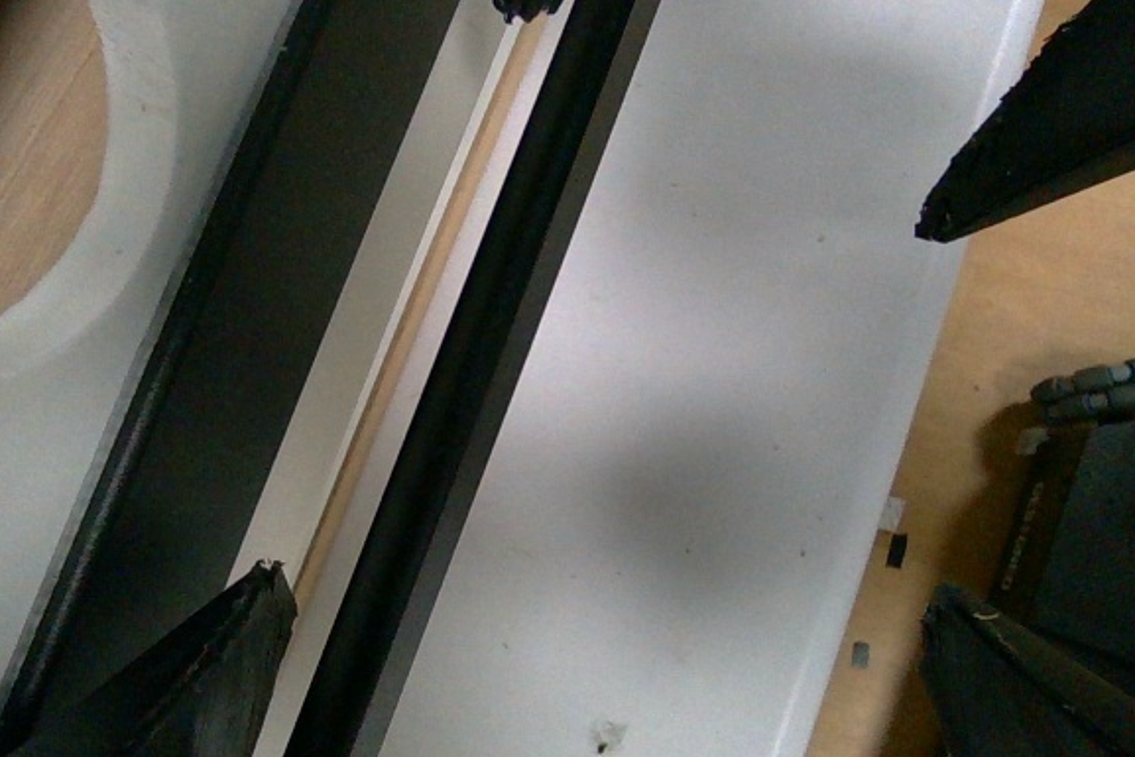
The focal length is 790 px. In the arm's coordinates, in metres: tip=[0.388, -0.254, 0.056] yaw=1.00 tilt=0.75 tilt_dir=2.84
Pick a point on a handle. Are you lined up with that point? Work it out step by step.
Handle: pixel (486, 362)
Where the gripper would land, going straight down: (656, 573)
Offset right in the picture ≈ -0.010 m
Offset up in the picture ≈ 0.025 m
Picture right, in the arm's axes = (cos(yaw), sin(yaw)) = (cos(1.00), sin(1.00)) = (0.540, 0.841)
Picture up, in the arm's axes = (-sin(yaw), cos(yaw)) = (-0.841, 0.540)
Move = offset right × picture right + offset up × picture up = -0.010 × (0.540, 0.841) + 0.025 × (-0.841, 0.540) = (-0.026, 0.005) m
Target = tip + move = (0.388, -0.254) + (-0.026, 0.005) = (0.362, -0.249) m
Distance to move = √((-0.026)² + 0.005²) = 0.026 m
Lined up (within 0.02 m)? 0.026 ≥ 0.02, so no
